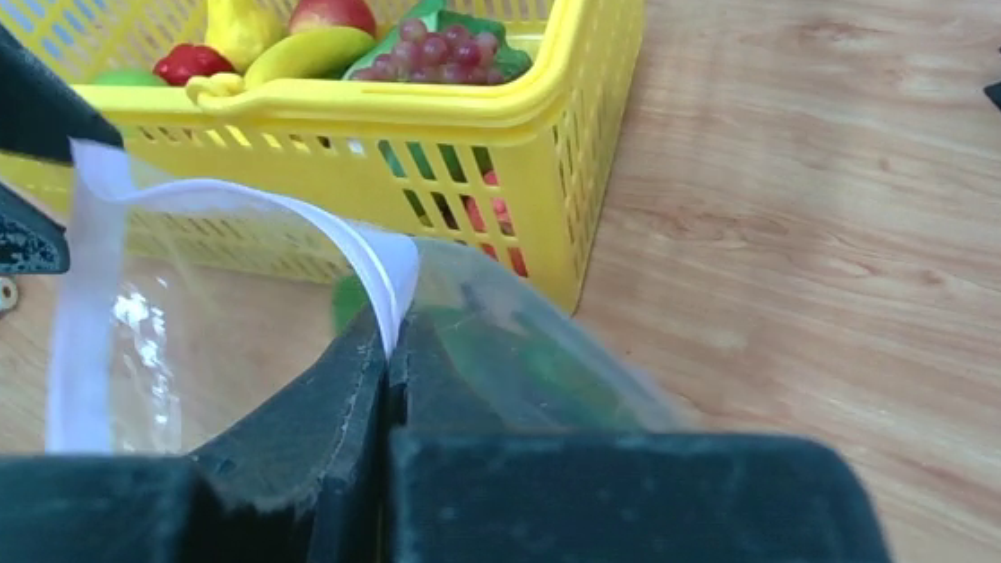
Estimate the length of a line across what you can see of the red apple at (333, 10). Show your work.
Physical span ≈ 6.1 cm
Edge pixels: (295, 9), (370, 11)
Span in the image = √((370 − 295)² + (11 − 9)²) = 75 px
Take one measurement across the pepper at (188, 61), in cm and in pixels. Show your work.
Physical span ≈ 5.2 cm
Edge pixels: (155, 72), (219, 53)
Span in the image = √((219 − 155)² + (72 − 53)²) = 67 px
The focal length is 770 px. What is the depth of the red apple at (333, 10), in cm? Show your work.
Depth = focal length × physical span / span in the image = 770 × 6.1 / 75 = 62.6 cm
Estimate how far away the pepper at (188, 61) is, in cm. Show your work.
Depth = focal length × physical span / span in the image = 770 × 5.2 / 67 = 59.8 cm
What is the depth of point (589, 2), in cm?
29.9
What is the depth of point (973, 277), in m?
0.427
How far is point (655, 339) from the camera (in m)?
0.462
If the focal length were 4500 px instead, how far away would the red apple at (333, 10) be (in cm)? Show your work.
Depth = focal length × physical span / span in the image = 4500 × 6.1 / 75 = 366.0 cm
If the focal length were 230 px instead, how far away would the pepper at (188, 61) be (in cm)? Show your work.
Depth = focal length × physical span / span in the image = 230 × 5.2 / 67 = 17.9 cm
